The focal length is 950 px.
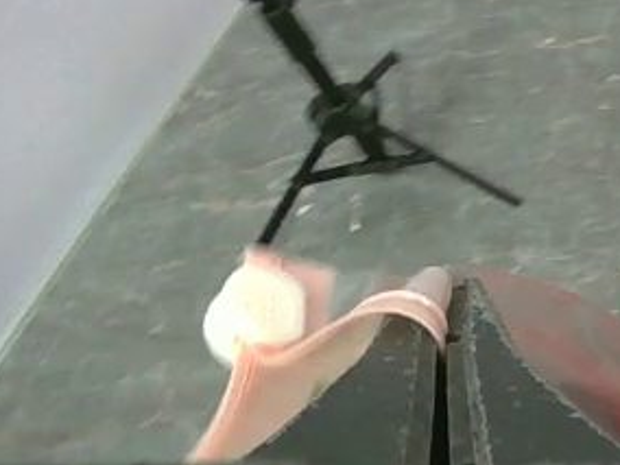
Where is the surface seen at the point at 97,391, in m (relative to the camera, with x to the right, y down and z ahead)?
(-0.136, 0.104, 0.654)

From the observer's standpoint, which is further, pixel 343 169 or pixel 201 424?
pixel 343 169

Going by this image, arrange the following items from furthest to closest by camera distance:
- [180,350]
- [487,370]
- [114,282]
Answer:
[114,282], [180,350], [487,370]

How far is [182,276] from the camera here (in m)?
0.678

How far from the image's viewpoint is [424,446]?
0.085 meters

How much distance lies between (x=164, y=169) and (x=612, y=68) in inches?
13.90

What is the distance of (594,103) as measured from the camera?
0.583 m

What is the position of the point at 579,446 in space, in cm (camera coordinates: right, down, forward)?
(2.4, 1.9, 8.1)

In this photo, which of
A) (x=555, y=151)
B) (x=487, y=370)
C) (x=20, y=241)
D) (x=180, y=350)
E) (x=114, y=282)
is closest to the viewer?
(x=487, y=370)

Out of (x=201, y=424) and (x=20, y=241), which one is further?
(x=20, y=241)

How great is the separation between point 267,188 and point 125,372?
15.6 centimetres

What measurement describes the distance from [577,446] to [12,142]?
75.7cm

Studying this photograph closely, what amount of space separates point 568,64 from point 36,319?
425 millimetres

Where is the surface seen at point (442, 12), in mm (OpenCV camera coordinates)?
(101, -168, 706)

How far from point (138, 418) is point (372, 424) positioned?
1.814ft

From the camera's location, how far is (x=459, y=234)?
1.892ft

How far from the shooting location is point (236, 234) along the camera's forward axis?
26.52 inches

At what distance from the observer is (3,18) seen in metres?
0.760

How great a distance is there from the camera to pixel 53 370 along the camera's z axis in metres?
0.688

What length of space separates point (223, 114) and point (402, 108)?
0.532 ft

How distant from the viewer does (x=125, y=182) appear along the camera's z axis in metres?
0.771

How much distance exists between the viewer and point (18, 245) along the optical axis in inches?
31.80

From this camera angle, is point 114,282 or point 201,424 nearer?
point 201,424
